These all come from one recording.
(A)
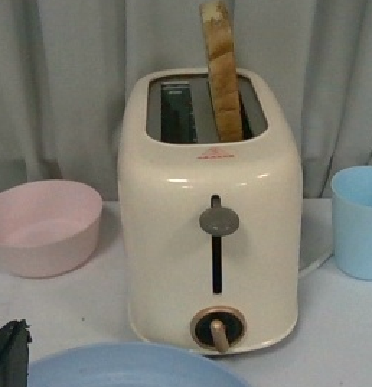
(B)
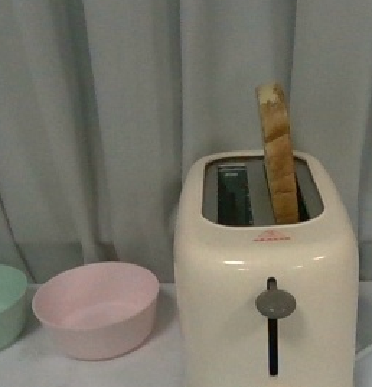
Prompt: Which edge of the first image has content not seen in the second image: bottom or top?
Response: bottom

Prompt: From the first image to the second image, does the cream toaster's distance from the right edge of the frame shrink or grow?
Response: shrink

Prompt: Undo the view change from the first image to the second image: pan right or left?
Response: right

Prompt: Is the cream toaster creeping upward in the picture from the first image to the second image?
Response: no

